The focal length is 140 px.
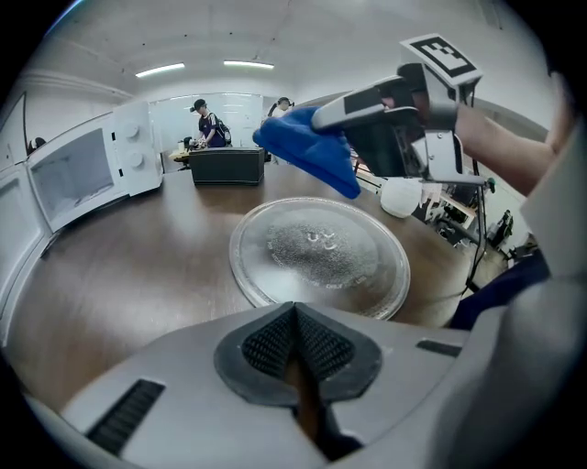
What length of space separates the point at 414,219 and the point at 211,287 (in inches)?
20.02

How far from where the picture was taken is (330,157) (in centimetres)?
13.1

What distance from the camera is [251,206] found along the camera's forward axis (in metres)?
0.27

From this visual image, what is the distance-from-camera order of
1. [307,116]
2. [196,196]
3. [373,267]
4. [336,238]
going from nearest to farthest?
1. [307,116]
2. [373,267]
3. [336,238]
4. [196,196]

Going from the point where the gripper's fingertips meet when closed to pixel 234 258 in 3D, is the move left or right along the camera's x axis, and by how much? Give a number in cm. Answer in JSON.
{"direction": "left", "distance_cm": 7.6}

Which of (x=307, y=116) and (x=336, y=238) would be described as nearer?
(x=307, y=116)

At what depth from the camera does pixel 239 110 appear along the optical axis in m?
3.50

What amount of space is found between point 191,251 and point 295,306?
151 mm

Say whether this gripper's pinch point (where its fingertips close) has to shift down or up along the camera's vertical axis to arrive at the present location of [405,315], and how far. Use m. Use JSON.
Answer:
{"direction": "down", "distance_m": 0.038}

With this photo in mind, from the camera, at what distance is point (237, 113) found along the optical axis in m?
3.52

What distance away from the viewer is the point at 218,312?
0.352 feet

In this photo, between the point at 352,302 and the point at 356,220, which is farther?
the point at 356,220

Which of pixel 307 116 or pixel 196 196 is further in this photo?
pixel 196 196

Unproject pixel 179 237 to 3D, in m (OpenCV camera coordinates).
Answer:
(-0.171, 0.005, 0.175)

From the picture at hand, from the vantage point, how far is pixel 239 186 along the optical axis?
0.36 meters

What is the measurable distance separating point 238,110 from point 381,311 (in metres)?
5.68

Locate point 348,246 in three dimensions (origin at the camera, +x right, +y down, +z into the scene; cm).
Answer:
(8.1, 1.9, 19.2)

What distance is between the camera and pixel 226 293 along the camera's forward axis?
12.4 cm

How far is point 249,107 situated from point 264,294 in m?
5.70

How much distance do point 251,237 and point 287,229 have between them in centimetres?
5.5

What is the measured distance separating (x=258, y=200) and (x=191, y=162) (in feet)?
0.82

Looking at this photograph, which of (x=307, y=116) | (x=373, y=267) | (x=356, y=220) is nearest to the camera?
(x=307, y=116)

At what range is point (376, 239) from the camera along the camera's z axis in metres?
0.21

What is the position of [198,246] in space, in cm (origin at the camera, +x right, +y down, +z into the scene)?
(-12.8, 1.7, 16.7)

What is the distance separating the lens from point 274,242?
0.600 feet

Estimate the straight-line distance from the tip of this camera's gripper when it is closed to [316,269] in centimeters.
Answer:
5.1

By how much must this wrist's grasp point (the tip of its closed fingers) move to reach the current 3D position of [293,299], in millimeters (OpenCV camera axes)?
(-7, 9, 14)
